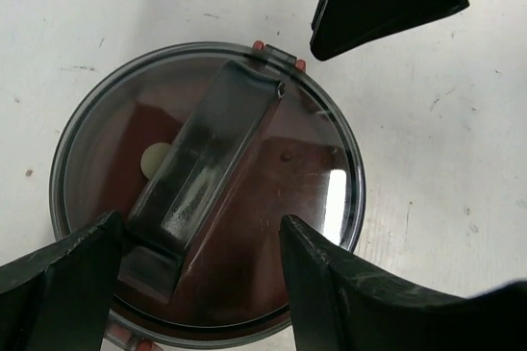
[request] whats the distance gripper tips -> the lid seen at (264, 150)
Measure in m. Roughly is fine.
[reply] The lid seen at (264, 150) is located 0.05 m from the end effector's fingertips.
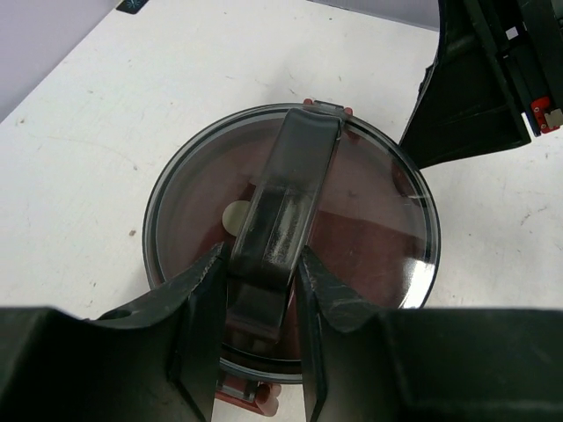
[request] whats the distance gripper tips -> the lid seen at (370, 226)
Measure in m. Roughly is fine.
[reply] The lid seen at (370, 226) is located 0.06 m from the end effector's fingertips.
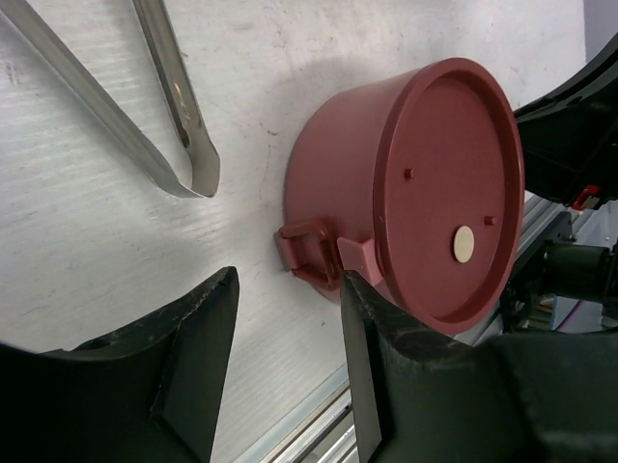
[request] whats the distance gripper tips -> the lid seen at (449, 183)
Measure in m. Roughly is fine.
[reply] The lid seen at (449, 183) is located 0.12 m from the end effector's fingertips.
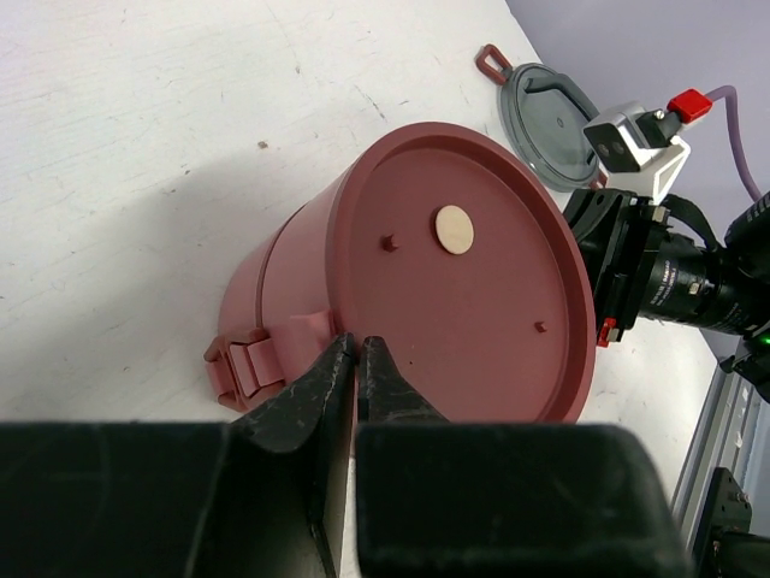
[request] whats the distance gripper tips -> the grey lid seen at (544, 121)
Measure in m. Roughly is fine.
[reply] The grey lid seen at (544, 121) is located 0.42 m from the end effector's fingertips.
